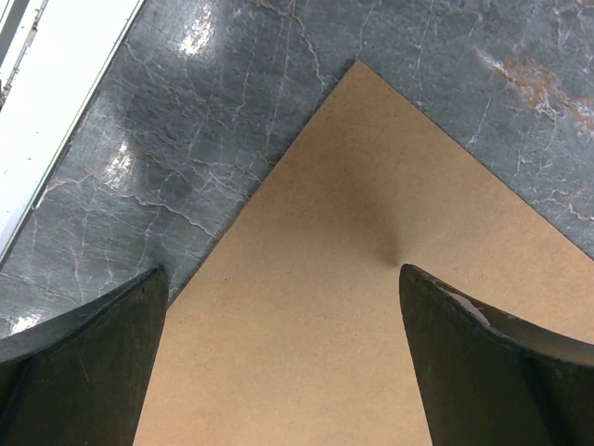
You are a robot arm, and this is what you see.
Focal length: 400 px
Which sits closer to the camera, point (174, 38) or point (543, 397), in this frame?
point (543, 397)
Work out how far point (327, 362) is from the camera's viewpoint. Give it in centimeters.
18.1
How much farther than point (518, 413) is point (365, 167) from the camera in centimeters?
6.2
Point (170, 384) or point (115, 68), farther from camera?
point (170, 384)
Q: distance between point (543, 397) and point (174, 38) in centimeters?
11.8
